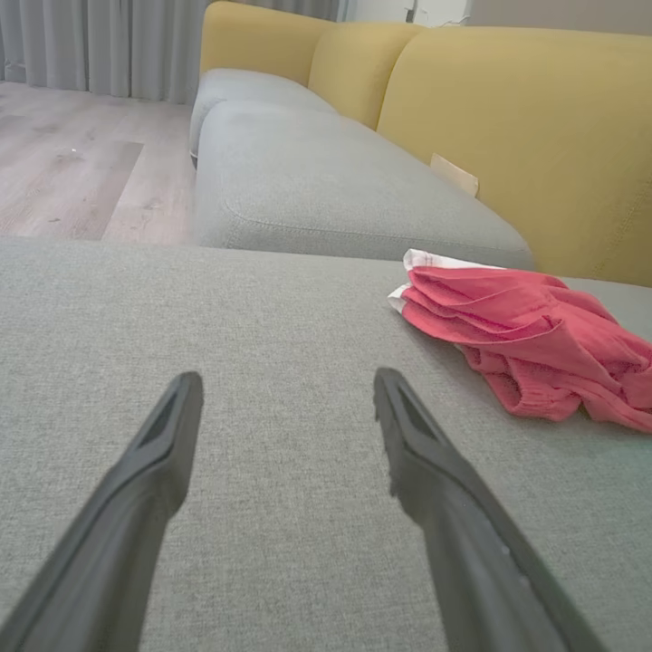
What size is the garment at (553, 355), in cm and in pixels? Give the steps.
Physical size ~ 19.1 cm
Opposite edges: (430, 254), (647, 432)
Apparent size = sqrt((647 - 430)**2 + (432 - 254)**2) = 281 px
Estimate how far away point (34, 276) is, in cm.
33.6
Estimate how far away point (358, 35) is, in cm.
177.6
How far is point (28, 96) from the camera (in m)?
2.75
